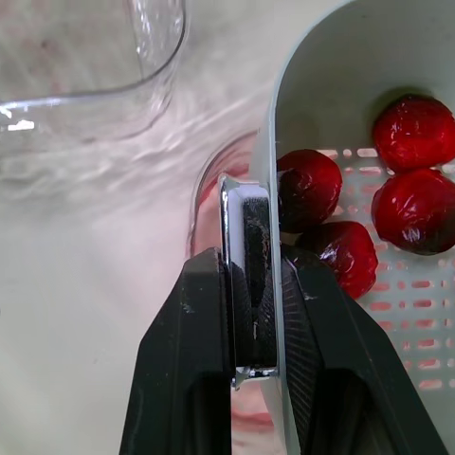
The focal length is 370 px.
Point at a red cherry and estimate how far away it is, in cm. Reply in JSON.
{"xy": [420, 210], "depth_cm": 12.7}
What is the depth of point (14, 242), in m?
0.22
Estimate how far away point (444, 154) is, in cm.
13.7
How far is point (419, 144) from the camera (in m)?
0.14
